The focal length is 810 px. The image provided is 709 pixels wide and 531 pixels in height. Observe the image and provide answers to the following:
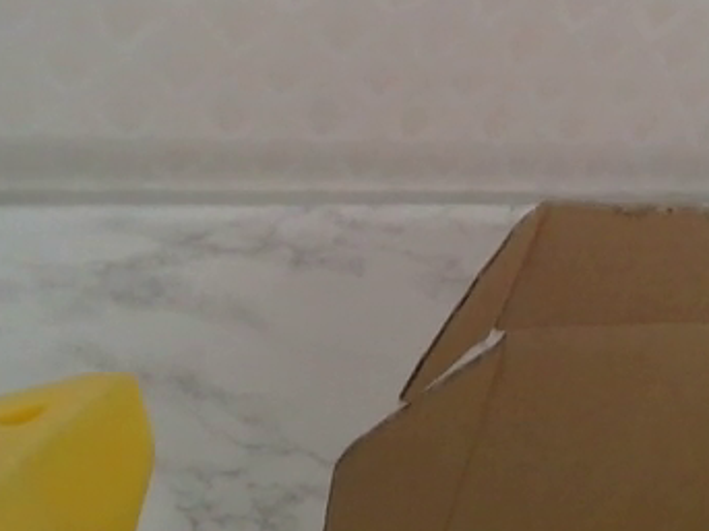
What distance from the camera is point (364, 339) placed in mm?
489

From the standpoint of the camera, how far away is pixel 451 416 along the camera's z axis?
0.23 meters

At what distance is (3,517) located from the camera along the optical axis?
75 millimetres

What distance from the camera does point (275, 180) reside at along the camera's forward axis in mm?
584

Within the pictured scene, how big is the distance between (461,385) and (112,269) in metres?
0.33

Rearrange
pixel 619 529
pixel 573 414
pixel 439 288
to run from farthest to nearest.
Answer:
pixel 439 288, pixel 619 529, pixel 573 414

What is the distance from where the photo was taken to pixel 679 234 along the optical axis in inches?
7.82

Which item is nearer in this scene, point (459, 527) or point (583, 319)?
point (583, 319)

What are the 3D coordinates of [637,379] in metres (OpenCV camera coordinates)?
(0.085, 0.034, 0.238)

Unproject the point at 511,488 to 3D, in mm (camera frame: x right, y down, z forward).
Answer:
(51, 71, 264)

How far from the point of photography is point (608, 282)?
207mm

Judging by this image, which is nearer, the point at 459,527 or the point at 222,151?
the point at 459,527

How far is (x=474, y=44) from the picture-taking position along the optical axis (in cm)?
52.7

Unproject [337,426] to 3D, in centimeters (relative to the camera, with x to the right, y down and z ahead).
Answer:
(-0.7, 8.4, 44.4)

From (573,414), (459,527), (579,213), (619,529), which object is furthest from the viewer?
(619,529)

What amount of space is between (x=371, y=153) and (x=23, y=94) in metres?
0.23

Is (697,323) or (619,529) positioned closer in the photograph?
(697,323)

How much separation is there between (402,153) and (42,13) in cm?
25.1

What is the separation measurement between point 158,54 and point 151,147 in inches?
2.87

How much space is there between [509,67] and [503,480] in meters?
0.36

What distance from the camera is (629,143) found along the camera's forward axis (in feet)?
2.04

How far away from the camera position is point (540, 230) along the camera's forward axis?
190mm

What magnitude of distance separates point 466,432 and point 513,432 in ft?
0.05
